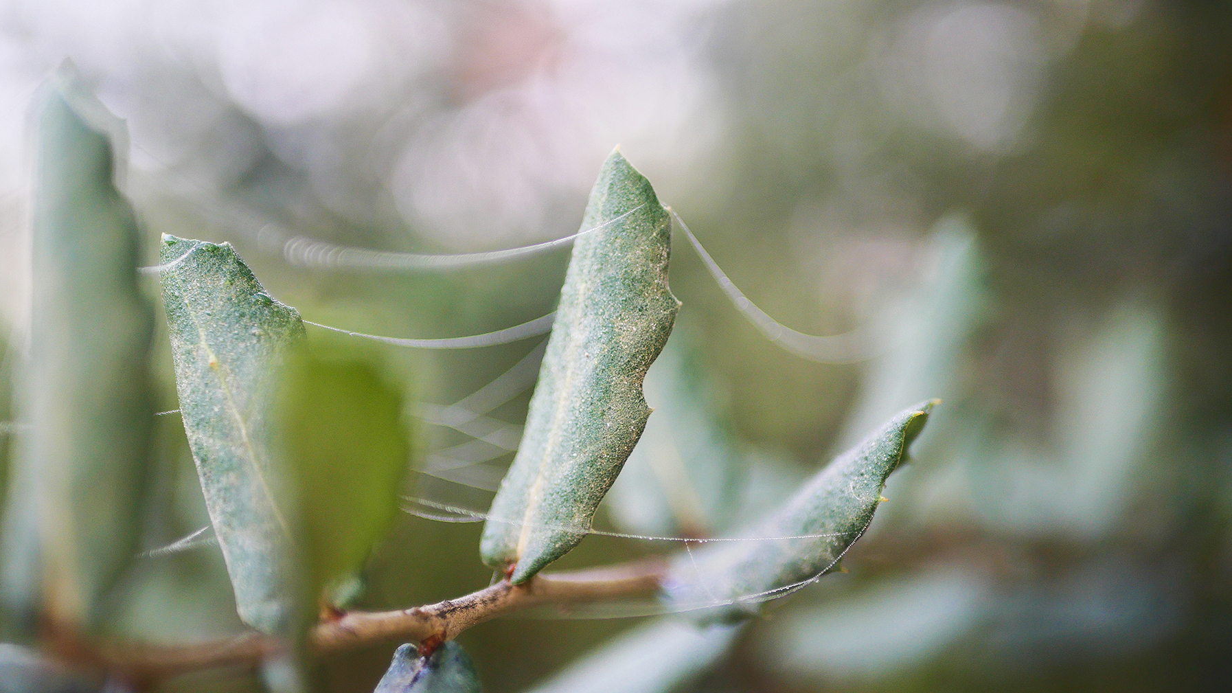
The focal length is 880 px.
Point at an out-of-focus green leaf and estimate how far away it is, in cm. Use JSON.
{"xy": [80, 375], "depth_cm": 6.9}
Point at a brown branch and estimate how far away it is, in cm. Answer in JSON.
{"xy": [362, 623], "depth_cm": 6.5}
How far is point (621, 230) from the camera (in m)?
0.063
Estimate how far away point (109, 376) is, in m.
0.069
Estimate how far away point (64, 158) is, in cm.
6.9
